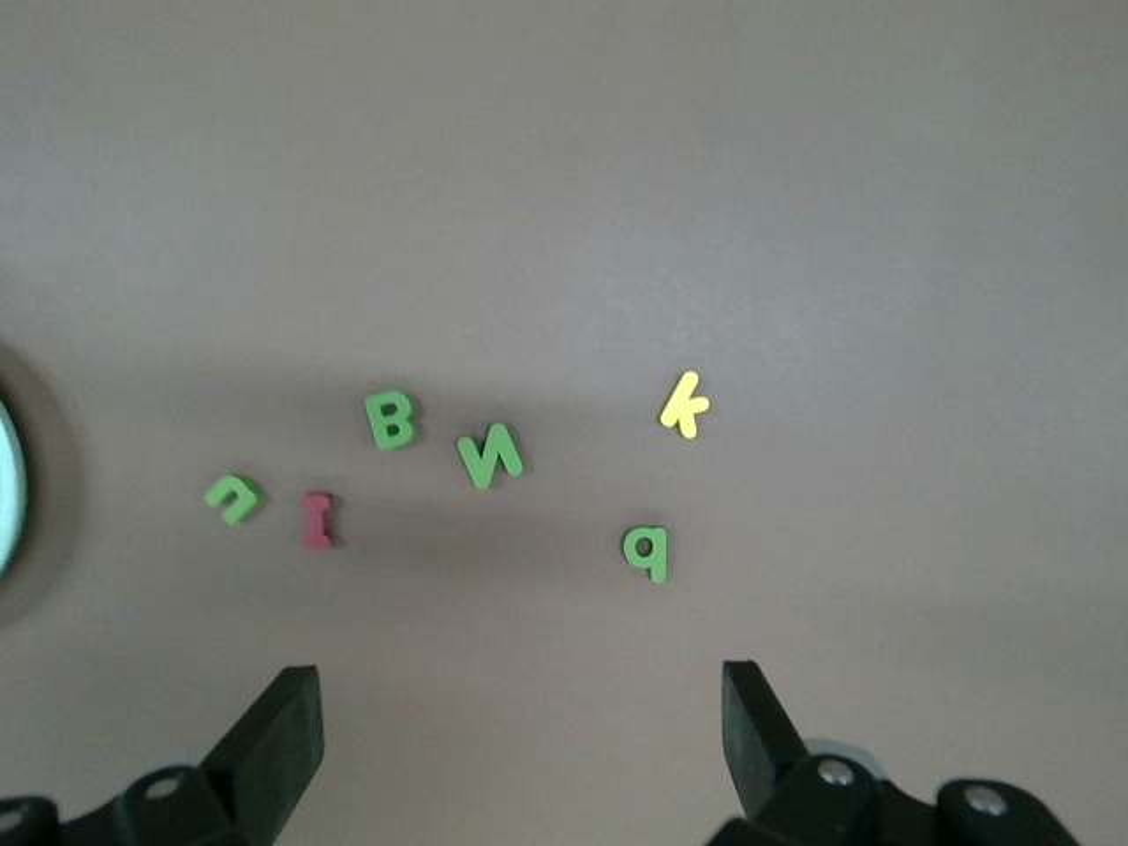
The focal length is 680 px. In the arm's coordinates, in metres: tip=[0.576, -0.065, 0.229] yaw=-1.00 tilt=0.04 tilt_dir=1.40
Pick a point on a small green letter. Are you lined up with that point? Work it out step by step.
Small green letter: pixel (644, 545)
Where the gripper would land: (558, 494)
Offset right in the image: about 0.049 m
Offset up in the image: about -0.030 m
Image right, in the arm's axes = (cos(yaw), sin(yaw)) = (cos(-1.00), sin(-1.00)) = (0.540, -0.841)
Image up, in the arm's axes = (-sin(yaw), cos(yaw)) = (0.841, 0.540)
Move = offset right * image right + offset up * image up = 0.049 * (0.540, -0.841) + (-0.030) * (0.841, 0.540) = (0.001, -0.057) m
New position = tip + move = (0.576, -0.065) + (0.001, -0.057) = (0.577, -0.122) m
Distance to move = sqrt(0.001^2 + (-0.057)^2) = 0.057 m
Lined up (within 0.02 m)? 0.057 >= 0.02, so no
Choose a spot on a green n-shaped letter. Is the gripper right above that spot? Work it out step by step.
Green n-shaped letter: pixel (499, 448)
Where the gripper would land: (558, 494)
Offset right in the image: about -0.033 m
Offset up in the image: about 0.028 m
Image right, in the arm's axes = (cos(yaw), sin(yaw)) = (cos(-1.00), sin(-1.00)) = (0.540, -0.841)
Image up, in the arm's axes = (-sin(yaw), cos(yaw)) = (0.841, 0.540)
Move = offset right * image right + offset up * image up = -0.033 * (0.540, -0.841) + 0.028 * (0.841, 0.540) = (0.006, 0.043) m
New position = tip + move = (0.576, -0.065) + (0.006, 0.043) = (0.582, -0.022) m
Distance to move = sqrt(0.006^2 + 0.043^2) = 0.043 m
Lined up (within 0.02 m)? 0.043 >= 0.02, so no
